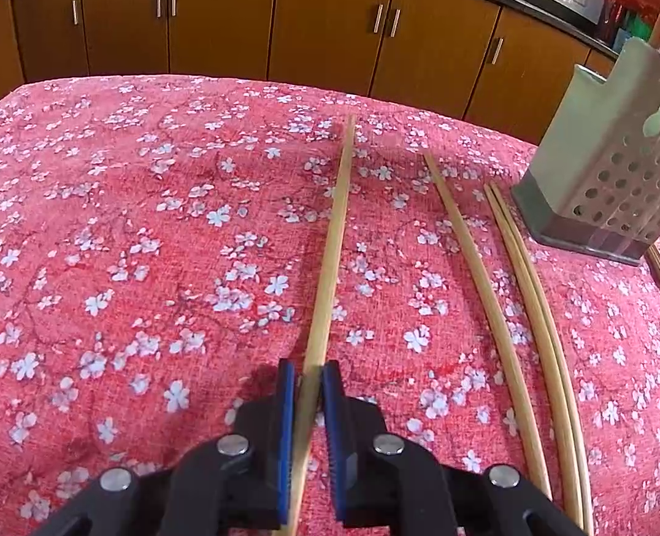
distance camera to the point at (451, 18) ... 105.9 cm
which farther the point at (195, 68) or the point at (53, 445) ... the point at (195, 68)
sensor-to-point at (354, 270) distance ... 17.1 cm
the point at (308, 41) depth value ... 116.2 cm
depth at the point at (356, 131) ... 25.6 cm
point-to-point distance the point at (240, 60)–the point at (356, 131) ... 121.8 cm
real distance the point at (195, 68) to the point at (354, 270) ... 140.2 cm
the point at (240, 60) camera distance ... 121.4 cm
